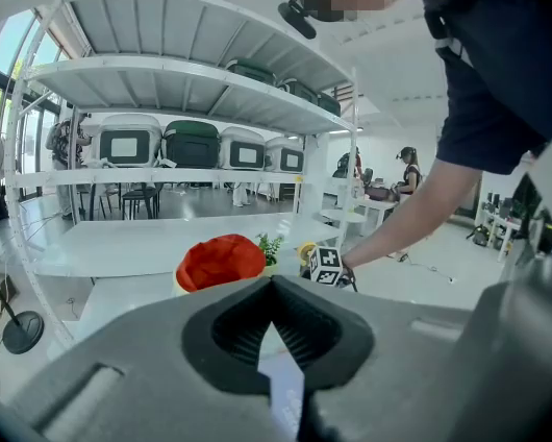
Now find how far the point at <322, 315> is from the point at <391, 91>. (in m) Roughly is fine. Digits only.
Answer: 3.98
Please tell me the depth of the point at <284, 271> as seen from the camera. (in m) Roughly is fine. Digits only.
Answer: 0.70
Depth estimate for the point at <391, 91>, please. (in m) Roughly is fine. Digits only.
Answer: 2.10
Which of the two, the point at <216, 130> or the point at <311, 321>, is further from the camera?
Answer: point at <216, 130>
